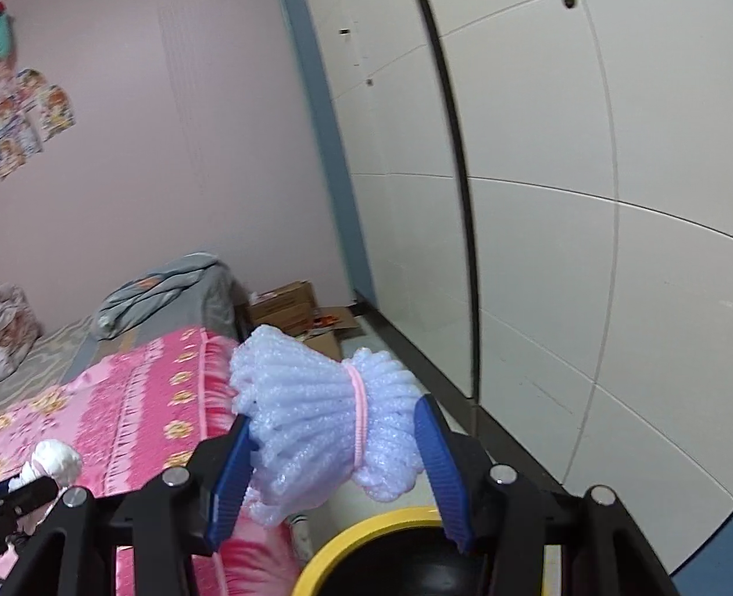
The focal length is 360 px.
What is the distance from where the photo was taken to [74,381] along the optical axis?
74.7 cm

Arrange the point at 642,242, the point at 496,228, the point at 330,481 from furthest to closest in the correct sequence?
1. the point at 496,228
2. the point at 642,242
3. the point at 330,481

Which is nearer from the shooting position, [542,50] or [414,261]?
[542,50]

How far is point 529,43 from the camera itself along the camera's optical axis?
0.407m

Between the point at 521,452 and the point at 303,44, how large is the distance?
1.762 meters

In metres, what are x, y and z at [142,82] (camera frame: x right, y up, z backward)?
(-1.047, 1.071, -1.244)

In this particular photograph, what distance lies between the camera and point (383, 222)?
4.086 feet

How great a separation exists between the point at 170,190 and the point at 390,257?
1119mm

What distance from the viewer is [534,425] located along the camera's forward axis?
731 mm

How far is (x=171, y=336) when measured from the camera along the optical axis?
903mm

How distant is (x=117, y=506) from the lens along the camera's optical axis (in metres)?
0.058

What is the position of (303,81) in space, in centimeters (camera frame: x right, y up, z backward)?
(-29.1, 107.8, -151.9)

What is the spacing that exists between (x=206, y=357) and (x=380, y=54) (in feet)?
2.948

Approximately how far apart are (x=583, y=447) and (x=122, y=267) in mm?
1978

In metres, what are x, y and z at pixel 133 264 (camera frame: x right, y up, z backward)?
(-1.173, 0.186, -1.535)

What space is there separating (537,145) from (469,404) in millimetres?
782

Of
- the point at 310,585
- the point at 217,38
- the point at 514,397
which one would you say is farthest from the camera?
the point at 217,38

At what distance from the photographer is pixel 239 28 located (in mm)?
1314

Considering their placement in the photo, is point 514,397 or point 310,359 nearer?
point 310,359

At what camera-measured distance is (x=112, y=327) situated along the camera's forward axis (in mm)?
1072

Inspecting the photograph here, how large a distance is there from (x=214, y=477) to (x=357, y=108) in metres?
1.216

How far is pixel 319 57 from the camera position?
1203 mm
